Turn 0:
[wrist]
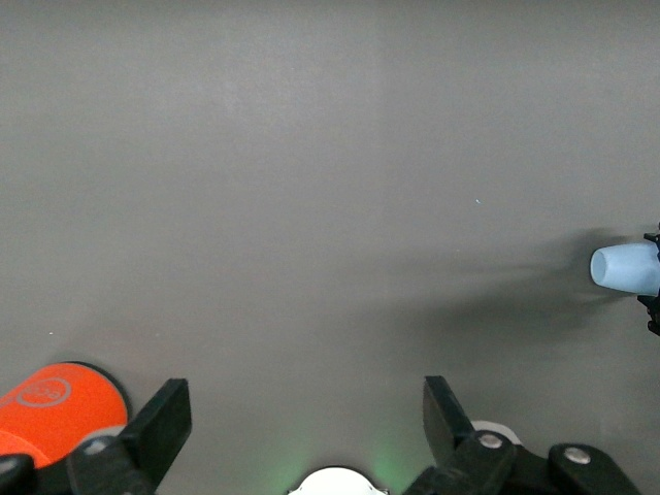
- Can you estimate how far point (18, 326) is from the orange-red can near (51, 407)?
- Approx. 183 millimeters.
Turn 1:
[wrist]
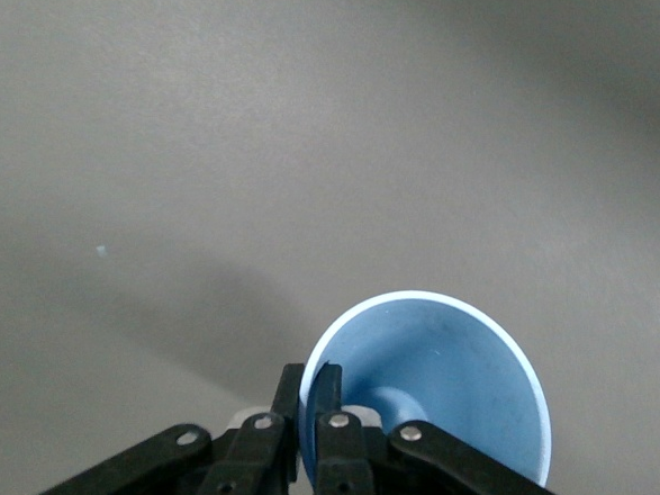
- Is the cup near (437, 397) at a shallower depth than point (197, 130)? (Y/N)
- Y.
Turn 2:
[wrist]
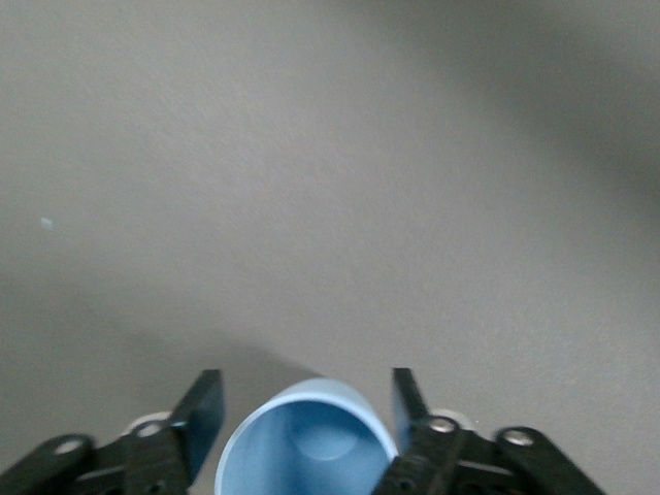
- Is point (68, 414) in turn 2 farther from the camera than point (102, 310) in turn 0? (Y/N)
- N.
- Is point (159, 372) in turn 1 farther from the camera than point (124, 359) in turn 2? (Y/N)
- Y.
